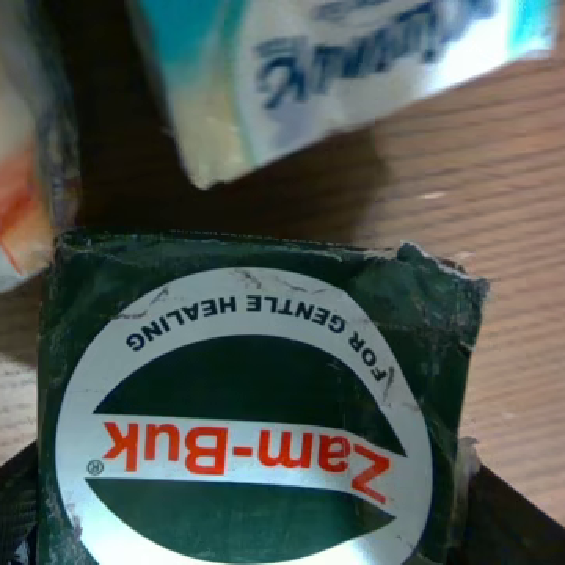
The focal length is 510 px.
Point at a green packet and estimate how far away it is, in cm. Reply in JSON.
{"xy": [253, 360], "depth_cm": 7.0}
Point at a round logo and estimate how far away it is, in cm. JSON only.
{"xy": [244, 444], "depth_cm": 7.1}
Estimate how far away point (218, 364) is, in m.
0.070
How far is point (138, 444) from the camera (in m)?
0.071
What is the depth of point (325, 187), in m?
0.098
